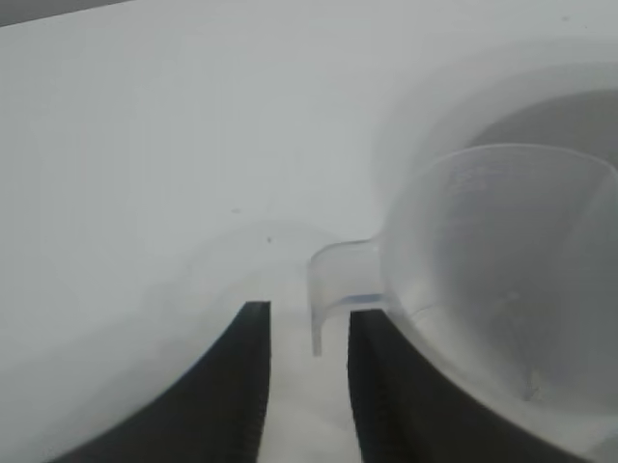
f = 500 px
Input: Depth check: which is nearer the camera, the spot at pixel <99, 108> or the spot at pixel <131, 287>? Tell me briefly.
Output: Looks like the spot at pixel <131, 287>.
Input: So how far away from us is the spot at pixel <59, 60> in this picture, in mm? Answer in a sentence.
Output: The camera is 319 mm from the spot at pixel <59, 60>.
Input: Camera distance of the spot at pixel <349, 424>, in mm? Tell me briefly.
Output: Looks like 167 mm.
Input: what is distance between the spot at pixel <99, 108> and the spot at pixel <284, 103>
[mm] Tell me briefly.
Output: Approximately 105 mm.
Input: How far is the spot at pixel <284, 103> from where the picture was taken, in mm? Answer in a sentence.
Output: The depth is 274 mm.
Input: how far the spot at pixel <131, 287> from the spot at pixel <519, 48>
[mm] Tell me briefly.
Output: 245 mm
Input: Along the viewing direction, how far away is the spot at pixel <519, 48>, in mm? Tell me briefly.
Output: About 288 mm.
